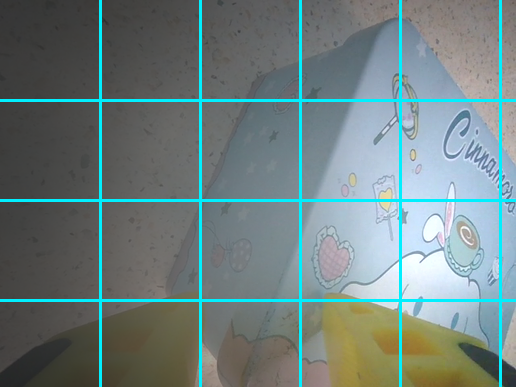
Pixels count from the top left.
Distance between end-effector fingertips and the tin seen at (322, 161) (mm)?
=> 47 millimeters
